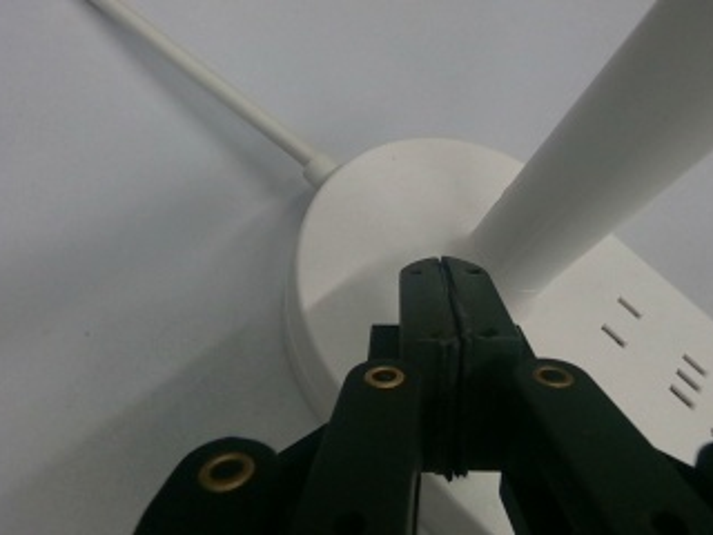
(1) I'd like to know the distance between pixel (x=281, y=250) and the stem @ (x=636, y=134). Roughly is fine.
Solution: distance from pixel (x=281, y=250) to the stem @ (x=636, y=134) is roughly 107 millimetres
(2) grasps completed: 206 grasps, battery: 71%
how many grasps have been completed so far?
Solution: 206 grasps
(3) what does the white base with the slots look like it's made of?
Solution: it looks like it's made of smooth white plastic.
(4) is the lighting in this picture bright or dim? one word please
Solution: dim
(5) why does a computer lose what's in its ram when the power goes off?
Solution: ordinary ram is volatile, so it needs constant power to hold its data.
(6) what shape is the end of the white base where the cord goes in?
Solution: rounded, like a half circle
